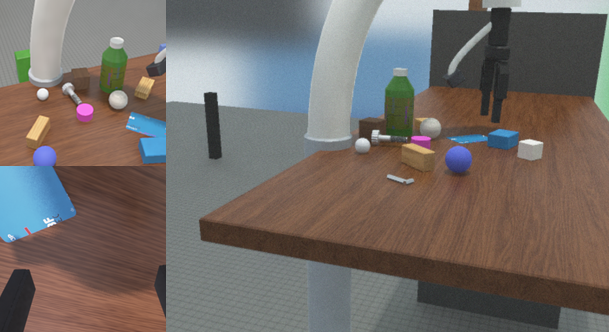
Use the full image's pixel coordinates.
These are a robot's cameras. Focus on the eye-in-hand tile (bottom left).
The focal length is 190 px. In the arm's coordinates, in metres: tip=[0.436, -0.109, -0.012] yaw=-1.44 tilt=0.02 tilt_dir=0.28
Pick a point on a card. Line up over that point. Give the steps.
Card: pixel (18, 194)
Where the gripper would land: (93, 243)
Offset right in the picture ≈ -0.041 m
Offset up in the picture ≈ 0.038 m
Picture right, in the arm's axes = (cos(yaw), sin(yaw)) = (cos(-1.44), sin(-1.44)) = (0.130, -0.991)
Picture up, in the arm's axes = (-sin(yaw), cos(yaw)) = (0.991, 0.130)
Move = offset right · picture right + offset up · picture up = -0.041 · (0.130, -0.991) + 0.038 · (0.991, 0.130) = (0.032, 0.046) m
New position = tip + move = (0.436, -0.109) + (0.032, 0.046) = (0.468, -0.063) m
Distance to move = √(0.032² + 0.046²) = 0.056 m
Lined up to begin with (within 0.02 m)? 0.056 ≥ 0.02, so no
